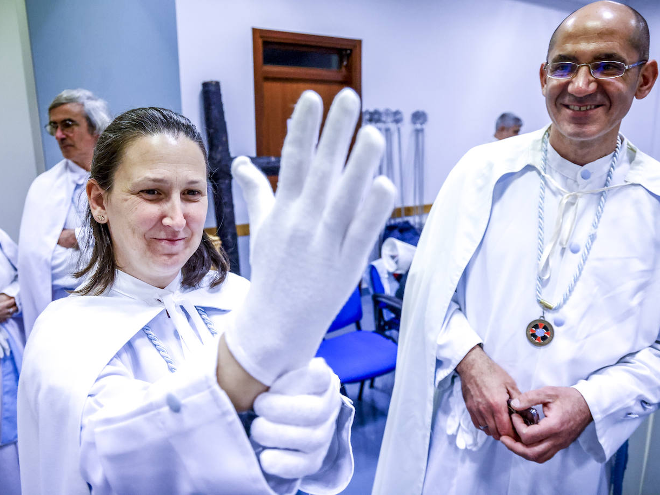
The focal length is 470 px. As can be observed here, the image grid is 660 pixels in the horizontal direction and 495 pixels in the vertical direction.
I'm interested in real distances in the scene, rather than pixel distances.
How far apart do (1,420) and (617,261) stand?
8.24 feet

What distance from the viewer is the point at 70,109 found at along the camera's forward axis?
2.35 m

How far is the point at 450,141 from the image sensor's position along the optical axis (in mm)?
5678

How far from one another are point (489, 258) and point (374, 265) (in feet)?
7.14

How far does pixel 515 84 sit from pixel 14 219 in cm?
578

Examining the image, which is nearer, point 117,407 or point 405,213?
point 117,407

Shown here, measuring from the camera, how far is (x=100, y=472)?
2.54 ft

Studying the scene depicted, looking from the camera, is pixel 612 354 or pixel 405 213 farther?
pixel 405 213

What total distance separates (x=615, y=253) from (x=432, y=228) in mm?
514

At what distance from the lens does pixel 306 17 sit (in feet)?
14.6

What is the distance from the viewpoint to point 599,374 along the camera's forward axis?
1259mm

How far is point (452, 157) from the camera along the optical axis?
225 inches

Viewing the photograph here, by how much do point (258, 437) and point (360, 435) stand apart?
226cm

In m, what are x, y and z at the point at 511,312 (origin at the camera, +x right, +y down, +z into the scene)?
(0.52, 0.19, 1.35)

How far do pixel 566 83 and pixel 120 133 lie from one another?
3.73ft

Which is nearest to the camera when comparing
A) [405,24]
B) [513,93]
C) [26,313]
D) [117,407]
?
[117,407]

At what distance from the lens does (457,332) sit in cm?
137

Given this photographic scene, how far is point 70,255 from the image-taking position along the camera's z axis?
229 centimetres

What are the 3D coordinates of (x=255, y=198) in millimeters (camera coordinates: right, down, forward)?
(-108, -71, 670)

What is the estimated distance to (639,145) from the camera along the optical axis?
700cm

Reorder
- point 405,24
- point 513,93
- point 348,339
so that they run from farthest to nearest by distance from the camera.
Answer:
1. point 513,93
2. point 405,24
3. point 348,339

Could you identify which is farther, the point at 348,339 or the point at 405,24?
the point at 405,24

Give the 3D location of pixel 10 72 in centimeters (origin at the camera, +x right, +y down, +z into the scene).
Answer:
(-215, -117, 311)
